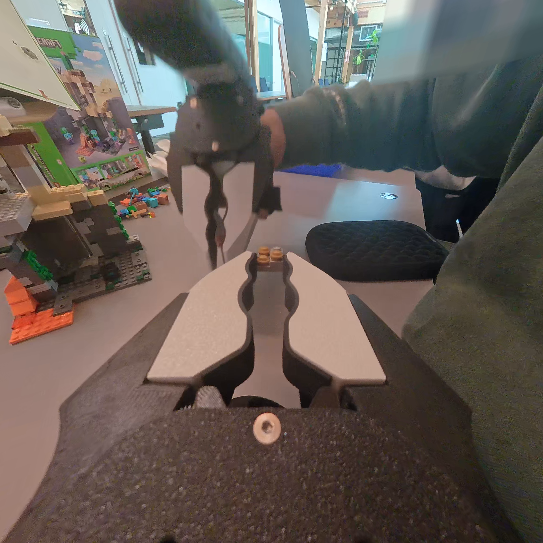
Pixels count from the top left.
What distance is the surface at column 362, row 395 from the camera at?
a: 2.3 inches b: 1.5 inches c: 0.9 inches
a
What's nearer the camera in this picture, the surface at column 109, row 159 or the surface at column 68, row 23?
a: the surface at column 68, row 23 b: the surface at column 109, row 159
b
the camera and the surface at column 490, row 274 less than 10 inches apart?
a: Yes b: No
a
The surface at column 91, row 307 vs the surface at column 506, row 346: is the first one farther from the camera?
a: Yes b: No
a
